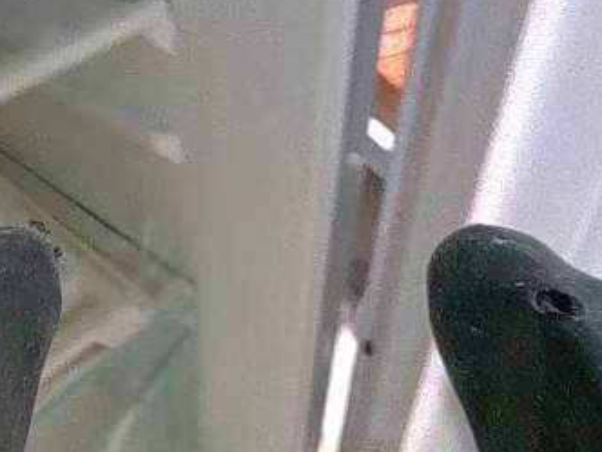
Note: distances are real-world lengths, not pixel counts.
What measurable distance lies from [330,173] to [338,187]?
10 millimetres

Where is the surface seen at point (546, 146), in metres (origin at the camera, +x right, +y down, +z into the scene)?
(0.075, -0.025, 0.238)

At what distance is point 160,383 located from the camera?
1.580 ft

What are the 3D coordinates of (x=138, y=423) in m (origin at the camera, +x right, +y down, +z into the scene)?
(-0.113, 0.137, 0.500)

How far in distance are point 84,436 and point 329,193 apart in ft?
0.870

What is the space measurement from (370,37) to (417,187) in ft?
0.202

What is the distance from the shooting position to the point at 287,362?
388 millimetres

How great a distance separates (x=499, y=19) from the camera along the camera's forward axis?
0.220m

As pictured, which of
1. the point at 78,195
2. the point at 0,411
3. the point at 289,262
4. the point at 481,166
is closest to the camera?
the point at 0,411

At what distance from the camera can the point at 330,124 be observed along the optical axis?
270mm

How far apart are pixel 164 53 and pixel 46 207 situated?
181 mm

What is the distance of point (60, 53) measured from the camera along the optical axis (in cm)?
31.2

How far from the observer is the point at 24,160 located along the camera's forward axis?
41.4 centimetres

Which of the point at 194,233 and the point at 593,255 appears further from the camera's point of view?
the point at 194,233

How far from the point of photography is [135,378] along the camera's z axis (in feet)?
1.546

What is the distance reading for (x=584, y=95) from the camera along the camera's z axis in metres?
0.226

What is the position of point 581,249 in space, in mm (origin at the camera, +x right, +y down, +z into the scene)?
(93, 8, 260)

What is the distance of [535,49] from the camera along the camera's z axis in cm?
21.9

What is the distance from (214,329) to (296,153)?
0.503ft

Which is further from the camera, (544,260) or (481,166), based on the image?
(481,166)

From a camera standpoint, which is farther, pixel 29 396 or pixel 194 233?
pixel 194 233

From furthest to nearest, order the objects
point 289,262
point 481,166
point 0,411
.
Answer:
point 289,262 → point 481,166 → point 0,411

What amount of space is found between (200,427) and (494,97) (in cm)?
33.4
